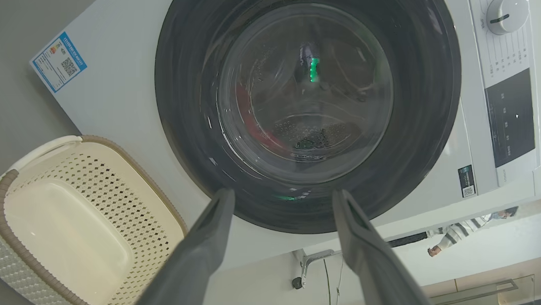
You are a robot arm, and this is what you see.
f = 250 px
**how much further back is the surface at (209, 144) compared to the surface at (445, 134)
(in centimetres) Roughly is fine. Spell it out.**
Nine centimetres.

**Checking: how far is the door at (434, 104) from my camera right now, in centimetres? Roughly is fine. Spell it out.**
Thirty-six centimetres.

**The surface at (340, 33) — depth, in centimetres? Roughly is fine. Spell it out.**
Forty-one centimetres.

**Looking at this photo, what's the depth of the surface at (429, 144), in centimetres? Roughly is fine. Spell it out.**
Thirty-seven centimetres.

